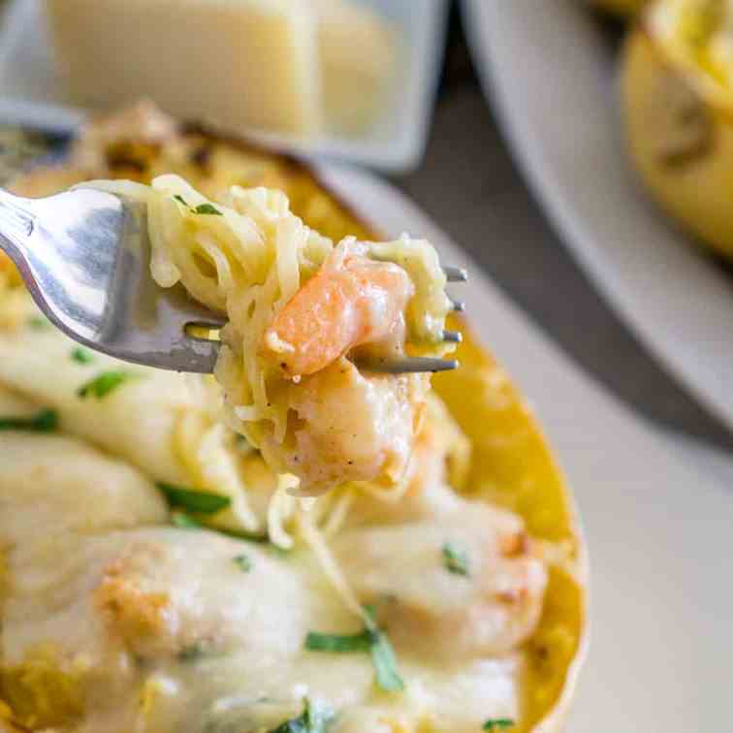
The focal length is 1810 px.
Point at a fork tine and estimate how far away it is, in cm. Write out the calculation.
Pixel: (412, 366)
Edge pixels: (358, 365), (458, 364)
Apparent span = √((458 - 358)² + (365 - 364)²) = 100 px
Real span ≈ 1.9 cm
Distance = focal length · real span / apparent span = 1810 · 1.9 / 100 = 34.4 cm
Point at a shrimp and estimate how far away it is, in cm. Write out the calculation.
Pixel: (340, 310)
Edge pixels: (276, 355), (402, 270)
Apparent span = √((402 - 276)² + (355 - 270)²) = 152 px
Real span ≈ 2.8 cm
Distance = focal length · real span / apparent span = 1810 · 2.8 / 152 = 33.3 cm
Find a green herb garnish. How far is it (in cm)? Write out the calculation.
Pixel: (364, 644)
Edge pixels: (311, 631), (403, 682)
Apparent span = √((403 - 311)² + (682 - 631)²) = 105 px
Real span ≈ 2.2 cm
Distance = focal length · real span / apparent span = 1810 · 2.2 / 105 = 37.9 cm
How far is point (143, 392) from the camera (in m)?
0.41
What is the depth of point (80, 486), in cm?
38.8
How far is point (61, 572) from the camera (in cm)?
37.7
